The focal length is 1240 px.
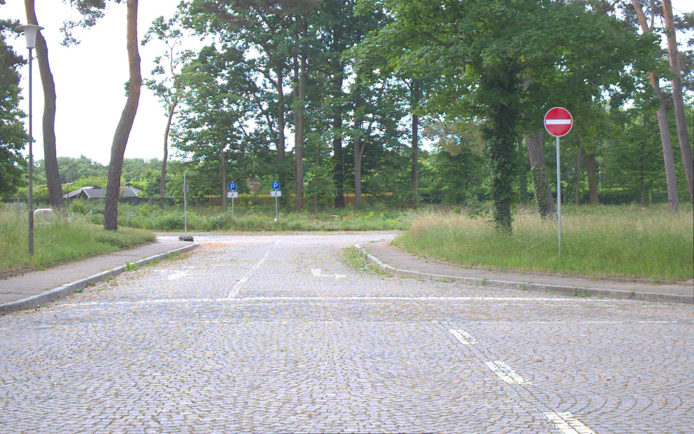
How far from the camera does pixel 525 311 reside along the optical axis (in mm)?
17492

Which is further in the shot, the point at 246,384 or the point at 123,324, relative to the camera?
the point at 123,324

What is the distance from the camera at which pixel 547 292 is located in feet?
71.8

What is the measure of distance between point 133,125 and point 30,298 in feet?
87.7

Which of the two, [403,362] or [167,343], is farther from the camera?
[167,343]

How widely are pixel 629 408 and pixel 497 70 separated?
2114 cm

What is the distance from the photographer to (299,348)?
42.0 feet

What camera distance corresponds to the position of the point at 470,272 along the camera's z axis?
25.9 metres

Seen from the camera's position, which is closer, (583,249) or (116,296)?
(116,296)

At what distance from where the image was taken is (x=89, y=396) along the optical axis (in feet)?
31.0

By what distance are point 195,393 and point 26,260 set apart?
17.2m

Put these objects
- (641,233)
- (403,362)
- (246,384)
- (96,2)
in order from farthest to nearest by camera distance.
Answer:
(96,2)
(641,233)
(403,362)
(246,384)

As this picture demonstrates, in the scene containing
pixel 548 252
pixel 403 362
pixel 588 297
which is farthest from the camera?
pixel 548 252

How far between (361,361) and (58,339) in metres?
3.76

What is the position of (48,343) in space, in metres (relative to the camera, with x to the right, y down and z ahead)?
(-3.14, 1.38, 13.14)

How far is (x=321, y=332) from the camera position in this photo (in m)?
14.3

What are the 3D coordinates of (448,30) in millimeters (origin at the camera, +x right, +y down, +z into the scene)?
(2540, -4423, 30327)

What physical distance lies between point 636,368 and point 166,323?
6.26 meters

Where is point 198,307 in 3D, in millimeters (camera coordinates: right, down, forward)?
(-2093, 1343, 17722)

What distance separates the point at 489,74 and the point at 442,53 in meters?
2.06

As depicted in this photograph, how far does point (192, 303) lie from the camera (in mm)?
18552

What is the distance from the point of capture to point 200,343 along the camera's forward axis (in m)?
13.1

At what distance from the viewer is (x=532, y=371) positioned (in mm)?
11073
